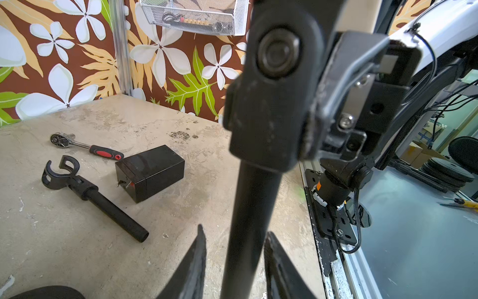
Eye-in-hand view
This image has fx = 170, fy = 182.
In the direction the gripper is pointing, how far off is the small black box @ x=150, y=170, in centimeters? Leave out the unit. -> 18.6
